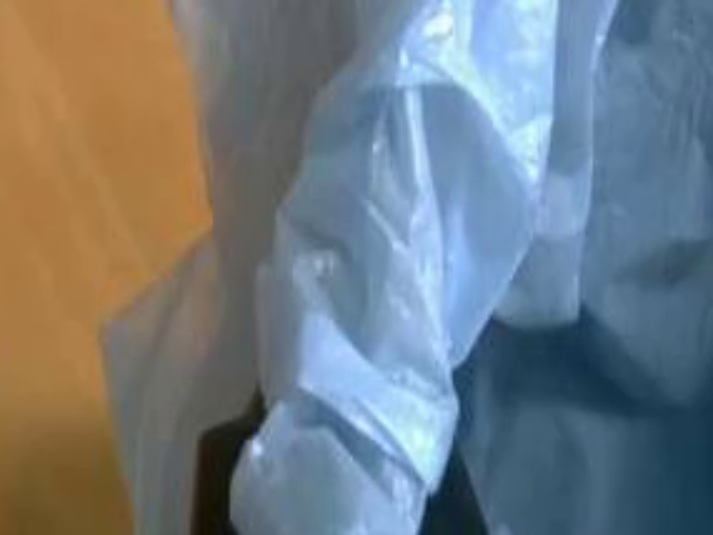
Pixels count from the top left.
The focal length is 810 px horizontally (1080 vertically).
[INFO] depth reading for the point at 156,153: 578mm
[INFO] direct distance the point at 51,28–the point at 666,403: 527mm
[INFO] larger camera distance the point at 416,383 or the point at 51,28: The point at 51,28
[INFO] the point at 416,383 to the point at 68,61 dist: 561mm
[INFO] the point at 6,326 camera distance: 477mm
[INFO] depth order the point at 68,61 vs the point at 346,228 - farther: The point at 68,61
